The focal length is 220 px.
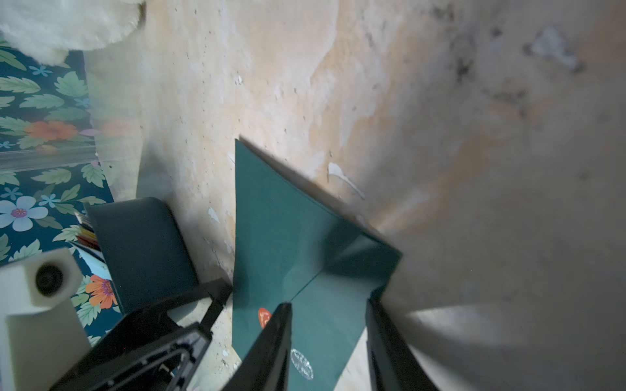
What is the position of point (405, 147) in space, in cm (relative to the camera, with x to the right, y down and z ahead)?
(2.7, -1.3, 7.0)

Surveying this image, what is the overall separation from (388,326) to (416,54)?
8.1cm

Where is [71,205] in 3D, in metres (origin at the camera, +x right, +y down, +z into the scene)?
(-0.699, 0.038, 0.610)

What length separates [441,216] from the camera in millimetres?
68

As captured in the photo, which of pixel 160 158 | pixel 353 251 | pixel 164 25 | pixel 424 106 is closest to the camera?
pixel 424 106

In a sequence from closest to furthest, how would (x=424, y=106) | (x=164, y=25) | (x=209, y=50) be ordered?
(x=424, y=106) < (x=209, y=50) < (x=164, y=25)

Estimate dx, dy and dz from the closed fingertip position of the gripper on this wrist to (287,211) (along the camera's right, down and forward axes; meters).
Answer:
(-0.018, -0.041, 0.018)

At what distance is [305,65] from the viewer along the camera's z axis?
0.09 m

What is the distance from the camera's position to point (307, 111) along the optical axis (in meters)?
0.09

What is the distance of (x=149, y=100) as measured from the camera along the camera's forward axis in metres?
0.21

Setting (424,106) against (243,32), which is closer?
(424,106)

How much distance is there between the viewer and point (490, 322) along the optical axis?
2.59 inches

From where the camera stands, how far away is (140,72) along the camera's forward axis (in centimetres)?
20.5

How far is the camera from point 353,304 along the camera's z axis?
9.7 cm

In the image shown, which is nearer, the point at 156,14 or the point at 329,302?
the point at 329,302

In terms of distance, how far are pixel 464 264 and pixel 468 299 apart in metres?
0.01

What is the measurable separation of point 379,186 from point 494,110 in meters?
0.04

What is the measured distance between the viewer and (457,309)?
0.233 ft

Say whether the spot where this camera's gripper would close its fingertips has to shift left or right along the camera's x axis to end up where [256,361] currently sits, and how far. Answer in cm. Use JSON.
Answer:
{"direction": "left", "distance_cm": 2.1}

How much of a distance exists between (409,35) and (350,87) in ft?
0.07

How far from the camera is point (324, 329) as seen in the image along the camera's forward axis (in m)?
0.12

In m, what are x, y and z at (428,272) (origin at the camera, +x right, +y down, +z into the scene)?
(0.036, 0.026, 0.074)

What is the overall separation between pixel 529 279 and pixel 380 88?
0.07 m

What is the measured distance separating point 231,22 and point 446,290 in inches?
5.61

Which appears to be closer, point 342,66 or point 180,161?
point 342,66

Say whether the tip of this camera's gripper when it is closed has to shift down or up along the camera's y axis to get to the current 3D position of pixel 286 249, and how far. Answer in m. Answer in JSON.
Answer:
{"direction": "up", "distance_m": 0.021}

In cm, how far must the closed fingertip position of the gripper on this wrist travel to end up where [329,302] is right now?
1.3
